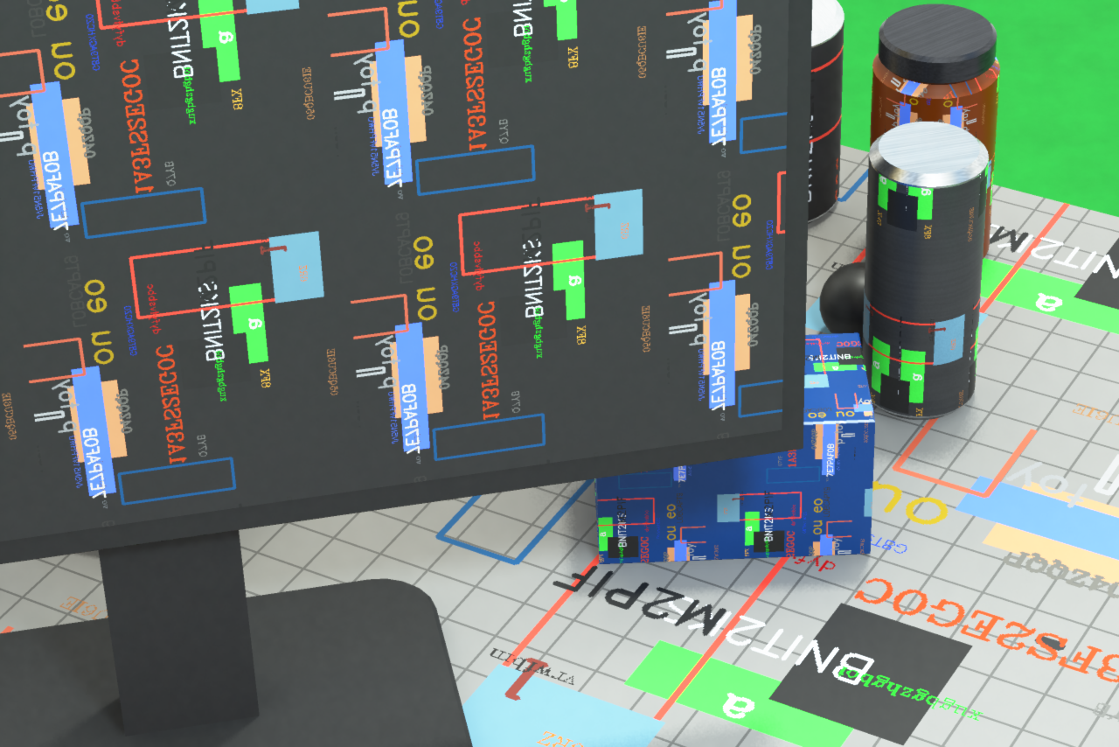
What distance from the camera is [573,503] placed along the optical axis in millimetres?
1413

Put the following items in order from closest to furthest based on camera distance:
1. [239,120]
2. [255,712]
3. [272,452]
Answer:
[239,120] → [272,452] → [255,712]

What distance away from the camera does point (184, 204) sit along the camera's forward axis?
3.709 ft

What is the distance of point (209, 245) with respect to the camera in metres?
1.142

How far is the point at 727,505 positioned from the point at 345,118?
1.036 feet

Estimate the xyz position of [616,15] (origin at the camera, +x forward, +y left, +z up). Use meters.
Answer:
(1.121, -0.020, 0.128)

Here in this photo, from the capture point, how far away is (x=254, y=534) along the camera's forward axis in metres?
1.402

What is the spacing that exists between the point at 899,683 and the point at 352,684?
0.227 meters

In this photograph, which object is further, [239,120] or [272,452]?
[272,452]

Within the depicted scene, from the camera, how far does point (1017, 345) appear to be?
1.504 meters

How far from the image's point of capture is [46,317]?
1.146m

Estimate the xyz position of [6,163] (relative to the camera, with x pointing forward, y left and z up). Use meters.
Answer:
(1.107, 0.195, 0.074)

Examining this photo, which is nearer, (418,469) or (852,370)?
(418,469)

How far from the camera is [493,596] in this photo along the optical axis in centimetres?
136.1

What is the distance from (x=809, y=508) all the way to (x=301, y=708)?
24.0cm

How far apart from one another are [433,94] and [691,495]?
0.295m

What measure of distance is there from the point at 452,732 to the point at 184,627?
0.117m

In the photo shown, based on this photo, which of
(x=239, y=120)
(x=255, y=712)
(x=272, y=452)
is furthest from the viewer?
(x=255, y=712)

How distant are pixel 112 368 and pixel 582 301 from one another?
0.178 m

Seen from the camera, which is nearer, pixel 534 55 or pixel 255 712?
pixel 534 55

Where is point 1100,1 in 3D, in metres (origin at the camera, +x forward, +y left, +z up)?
(3.187, -0.549, 0.378)

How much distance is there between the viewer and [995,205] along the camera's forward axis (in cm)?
160.6

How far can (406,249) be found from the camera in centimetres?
116.0
